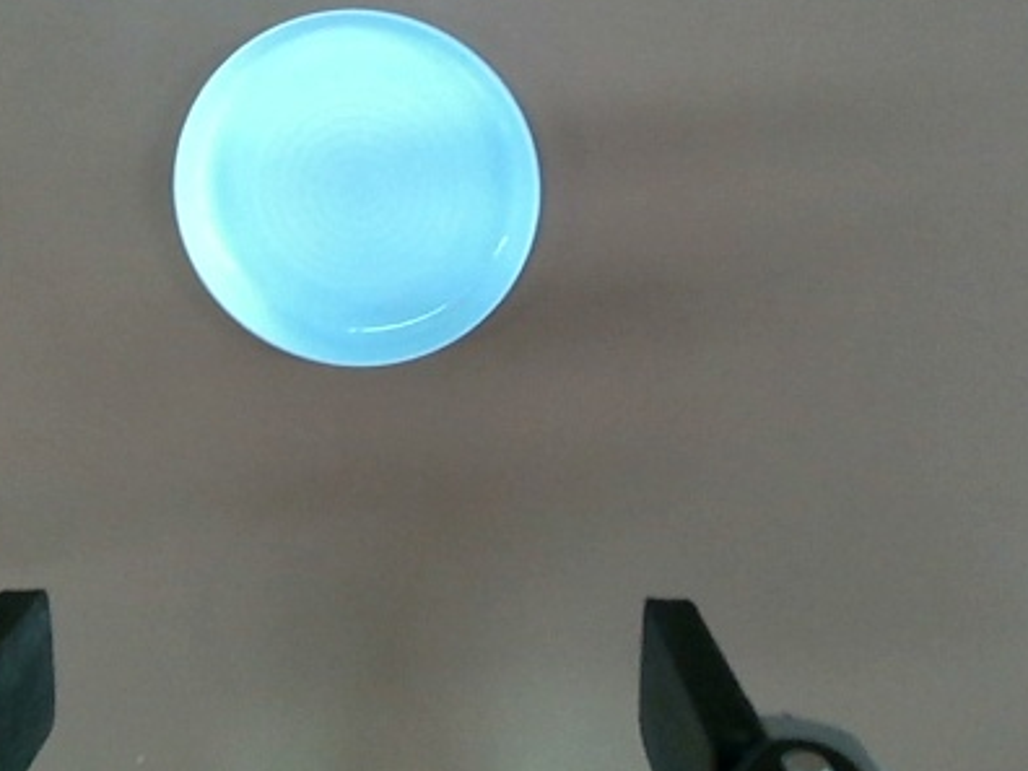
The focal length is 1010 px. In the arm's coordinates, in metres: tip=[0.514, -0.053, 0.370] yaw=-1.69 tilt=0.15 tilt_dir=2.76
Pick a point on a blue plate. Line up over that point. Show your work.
Blue plate: pixel (356, 167)
Where the gripper would land: (423, 188)
Gap right in the image: about -0.034 m
Gap up in the image: about 0.011 m
Image right, in the arm's axes = (cos(yaw), sin(yaw)) = (cos(-1.69), sin(-1.69)) = (-0.119, -0.993)
Image up, in the arm's axes = (-sin(yaw), cos(yaw)) = (0.993, -0.119)
Move = gap right * image right + gap up * image up = -0.034 * (-0.119, -0.993) + 0.011 * (0.993, -0.119) = (0.015, 0.032) m
Target = tip + move = (0.514, -0.053) + (0.015, 0.032) = (0.529, -0.021) m
Distance to move = sqrt(0.015^2 + 0.032^2) = 0.035 m
Lined up before moving (within 0.02 m)? 0.035 >= 0.02, so no
